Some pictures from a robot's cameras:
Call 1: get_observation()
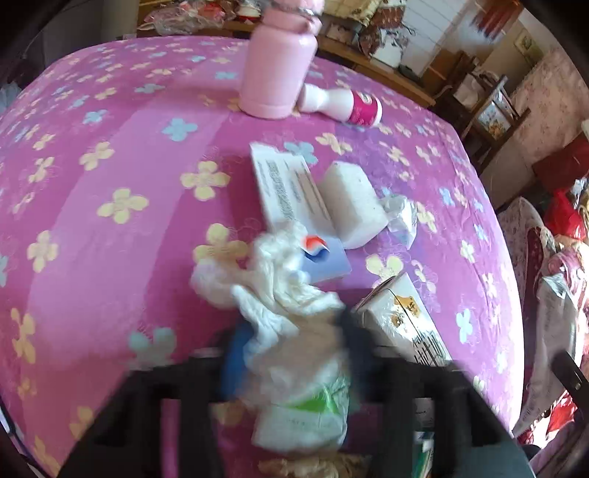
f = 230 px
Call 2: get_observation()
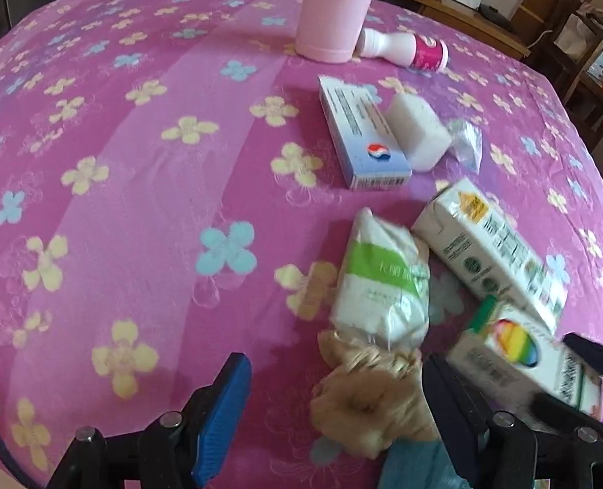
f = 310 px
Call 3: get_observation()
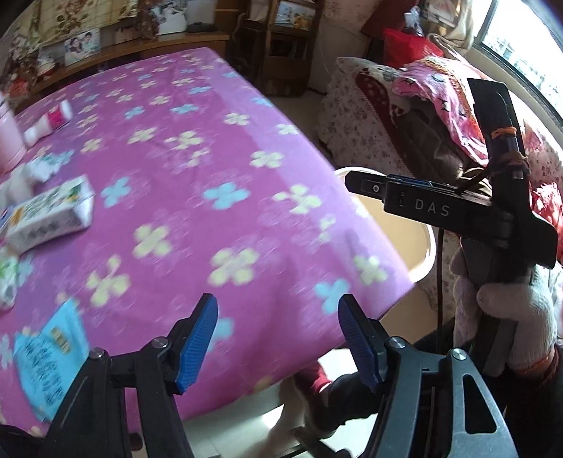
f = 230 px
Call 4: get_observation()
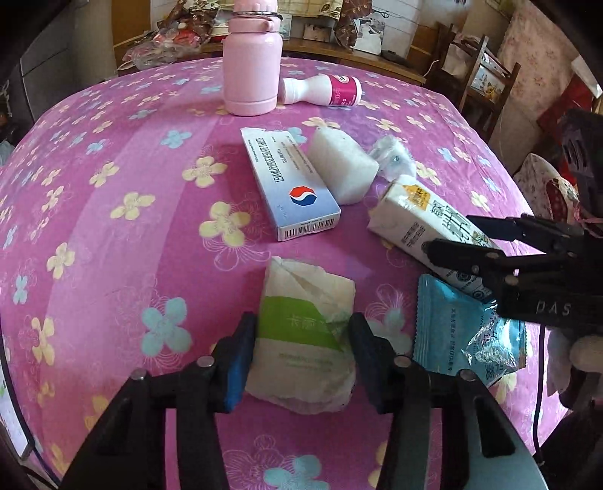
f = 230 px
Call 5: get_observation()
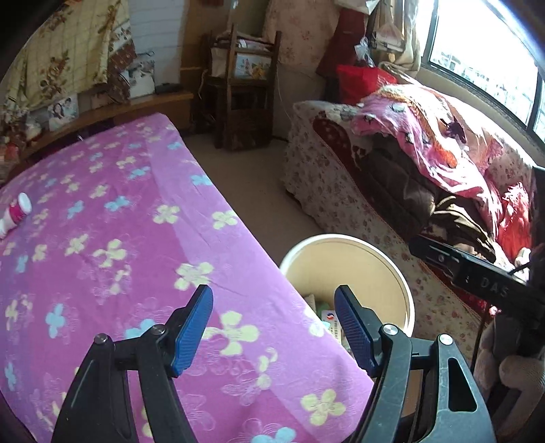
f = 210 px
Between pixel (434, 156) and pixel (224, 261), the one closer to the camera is pixel (224, 261).
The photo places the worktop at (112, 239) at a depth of 21.2cm.
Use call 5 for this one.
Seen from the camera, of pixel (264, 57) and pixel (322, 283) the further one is pixel (264, 57).
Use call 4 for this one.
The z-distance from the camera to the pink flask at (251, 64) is 17.9cm.
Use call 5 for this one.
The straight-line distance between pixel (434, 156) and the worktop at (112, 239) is 80.3cm.
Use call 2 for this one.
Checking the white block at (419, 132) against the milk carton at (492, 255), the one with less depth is the milk carton.
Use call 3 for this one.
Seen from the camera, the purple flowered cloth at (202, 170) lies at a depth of 24.9cm.
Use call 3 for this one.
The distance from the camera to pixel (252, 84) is 130.2cm.
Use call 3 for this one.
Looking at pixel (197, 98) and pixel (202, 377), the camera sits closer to pixel (202, 377).
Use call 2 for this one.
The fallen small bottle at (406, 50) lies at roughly 30.6cm from the camera.
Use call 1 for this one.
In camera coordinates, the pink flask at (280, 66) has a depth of 16.5cm.
